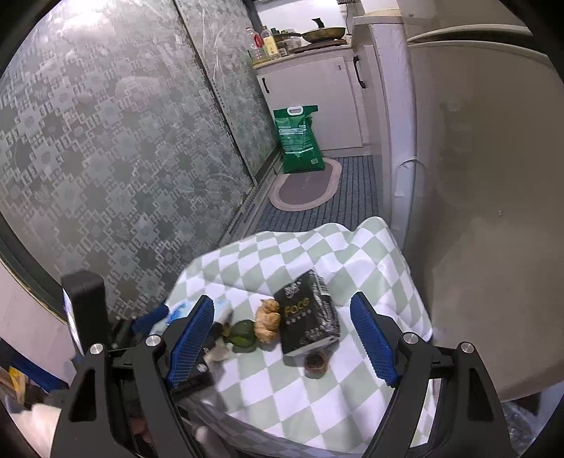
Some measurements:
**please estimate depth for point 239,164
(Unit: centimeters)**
98.9cm

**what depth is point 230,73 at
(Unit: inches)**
35.3in

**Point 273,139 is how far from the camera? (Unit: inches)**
54.4in

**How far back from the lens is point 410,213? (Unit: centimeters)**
47.0cm

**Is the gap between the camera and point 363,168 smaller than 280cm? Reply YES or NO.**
YES

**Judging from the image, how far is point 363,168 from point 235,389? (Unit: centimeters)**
125.8cm

